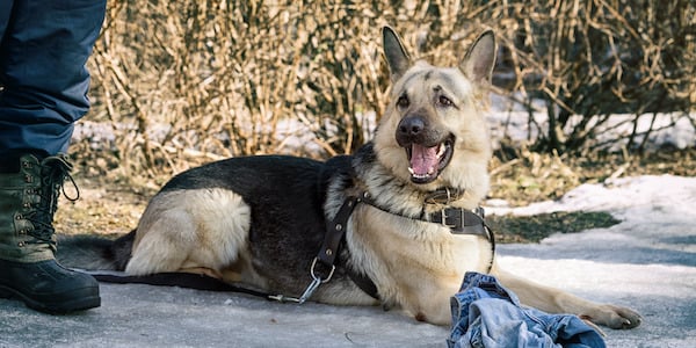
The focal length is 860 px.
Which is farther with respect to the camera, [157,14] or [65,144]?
[157,14]

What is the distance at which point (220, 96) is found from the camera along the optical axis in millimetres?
7078

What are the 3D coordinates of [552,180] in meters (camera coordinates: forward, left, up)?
(8.11, -1.93, -0.06)

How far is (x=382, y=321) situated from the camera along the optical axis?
3.73m

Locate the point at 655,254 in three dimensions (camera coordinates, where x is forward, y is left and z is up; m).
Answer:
(5.07, -1.82, -0.48)

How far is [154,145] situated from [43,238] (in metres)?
3.98

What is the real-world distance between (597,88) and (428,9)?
2258 mm

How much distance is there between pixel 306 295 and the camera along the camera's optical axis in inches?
156

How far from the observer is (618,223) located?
20.4ft

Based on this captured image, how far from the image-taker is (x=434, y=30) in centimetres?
748

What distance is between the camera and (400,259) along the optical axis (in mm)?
3883

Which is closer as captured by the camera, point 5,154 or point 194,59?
point 5,154

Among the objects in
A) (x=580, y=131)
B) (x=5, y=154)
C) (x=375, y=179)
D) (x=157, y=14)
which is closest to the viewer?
(x=5, y=154)

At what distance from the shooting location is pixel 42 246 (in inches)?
135

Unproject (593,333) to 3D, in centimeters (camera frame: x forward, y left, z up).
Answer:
(291, -83, -54)

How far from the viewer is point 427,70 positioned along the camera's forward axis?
422 centimetres

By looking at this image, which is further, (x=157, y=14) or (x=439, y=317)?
(x=157, y=14)

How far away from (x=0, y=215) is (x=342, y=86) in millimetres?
4579

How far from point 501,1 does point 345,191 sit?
4.61 metres

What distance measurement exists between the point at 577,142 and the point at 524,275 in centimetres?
483

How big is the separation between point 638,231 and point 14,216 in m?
4.12

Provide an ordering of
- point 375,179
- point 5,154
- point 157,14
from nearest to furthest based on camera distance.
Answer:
point 5,154
point 375,179
point 157,14

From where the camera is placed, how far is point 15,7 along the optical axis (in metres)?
3.23
